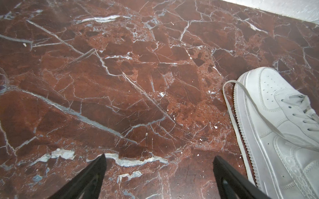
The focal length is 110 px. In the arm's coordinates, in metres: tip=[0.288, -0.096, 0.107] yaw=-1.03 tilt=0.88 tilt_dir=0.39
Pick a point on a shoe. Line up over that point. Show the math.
Shoe: at (276, 130)
Going straight down, the gripper lands at: (147, 157)
Gap right in the picture ≈ 0.202 m
Gap up in the picture ≈ 0.036 m
Picture right, in the arm's axes = (cos(yaw), sin(yaw)) = (cos(-1.03), sin(-1.03)) = (0.515, -0.857)
Picture up, in the arm's axes = (-sin(yaw), cos(yaw)) = (0.857, 0.515)
Move = gap right × picture right + gap up × picture up = 0.202 × (0.515, -0.857) + 0.036 × (0.857, 0.515) = (0.135, -0.155) m
Target = tip + move = (0.288, -0.096) + (0.135, -0.155) = (0.423, -0.251) m
Distance to move = √(0.135² + (-0.155)²) = 0.206 m
Lined up before the move (within 0.02 m)? 0.206 ≥ 0.02, so no
